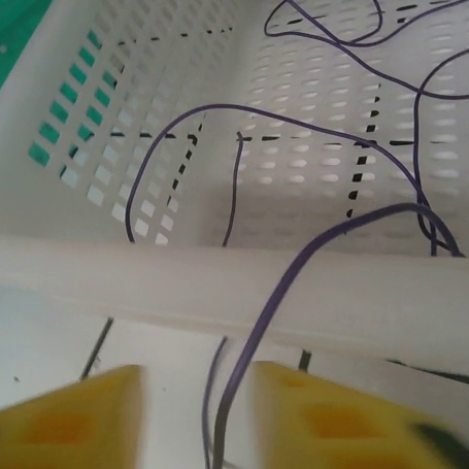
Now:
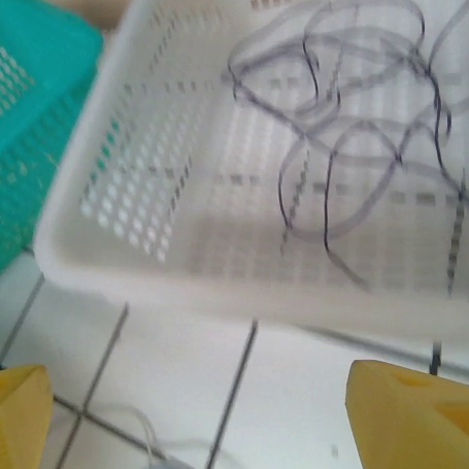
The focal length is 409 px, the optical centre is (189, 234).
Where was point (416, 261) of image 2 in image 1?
out of view
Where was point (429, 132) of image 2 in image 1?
out of view
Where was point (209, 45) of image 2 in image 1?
out of view
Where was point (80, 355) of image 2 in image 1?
[41, 387]
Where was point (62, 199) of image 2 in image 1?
out of view
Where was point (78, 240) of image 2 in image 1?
[21, 204]
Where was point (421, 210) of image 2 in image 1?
out of view
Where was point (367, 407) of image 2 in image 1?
on the gripper
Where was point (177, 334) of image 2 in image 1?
[184, 361]
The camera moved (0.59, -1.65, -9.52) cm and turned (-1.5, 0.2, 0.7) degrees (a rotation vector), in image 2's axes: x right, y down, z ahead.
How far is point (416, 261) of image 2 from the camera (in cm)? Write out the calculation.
Same point in image 1: out of view, so can't triangulate
Depth by eye ≈ 23.3 cm
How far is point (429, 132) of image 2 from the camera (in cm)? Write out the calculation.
Same point in image 1: out of view, so can't triangulate
Depth by eye ≈ 26.4 cm
